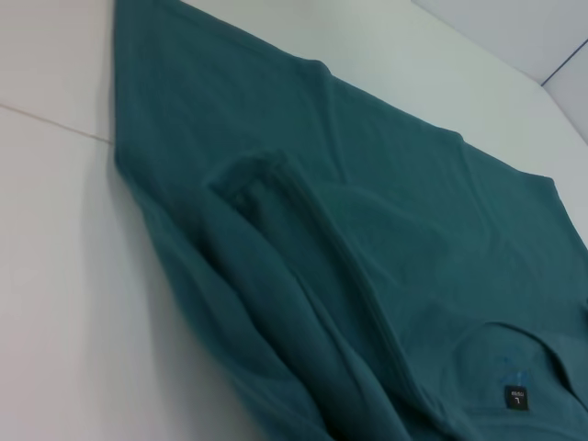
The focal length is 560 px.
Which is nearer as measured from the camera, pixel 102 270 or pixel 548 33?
pixel 102 270

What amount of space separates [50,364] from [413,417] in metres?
0.184

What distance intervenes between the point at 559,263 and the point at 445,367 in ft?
0.864

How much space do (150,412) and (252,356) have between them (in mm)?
53

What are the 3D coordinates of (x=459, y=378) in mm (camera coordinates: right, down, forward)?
(104, 93, 340)

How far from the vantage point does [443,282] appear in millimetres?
400

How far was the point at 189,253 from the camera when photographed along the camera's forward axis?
276 mm

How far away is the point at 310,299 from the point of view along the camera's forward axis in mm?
298

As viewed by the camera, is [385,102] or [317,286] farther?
[385,102]

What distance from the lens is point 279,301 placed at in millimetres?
287

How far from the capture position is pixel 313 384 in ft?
0.877

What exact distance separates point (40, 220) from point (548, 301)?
0.405m

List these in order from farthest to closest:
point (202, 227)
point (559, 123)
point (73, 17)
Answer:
point (559, 123) → point (73, 17) → point (202, 227)

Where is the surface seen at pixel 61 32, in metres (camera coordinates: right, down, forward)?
(-0.136, -0.115, 0.340)

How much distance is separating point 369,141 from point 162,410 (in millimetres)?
320

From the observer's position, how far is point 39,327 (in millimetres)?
214

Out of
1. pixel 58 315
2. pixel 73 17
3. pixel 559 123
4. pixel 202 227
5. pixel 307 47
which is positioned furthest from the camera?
pixel 559 123

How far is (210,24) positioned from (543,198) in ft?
1.347

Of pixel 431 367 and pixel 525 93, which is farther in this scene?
pixel 525 93

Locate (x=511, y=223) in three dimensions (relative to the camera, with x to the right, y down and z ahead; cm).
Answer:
(21.3, -0.1, 53.9)

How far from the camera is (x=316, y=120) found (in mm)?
448

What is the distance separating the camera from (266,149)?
0.380 meters

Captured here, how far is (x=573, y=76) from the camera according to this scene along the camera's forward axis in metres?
1.010
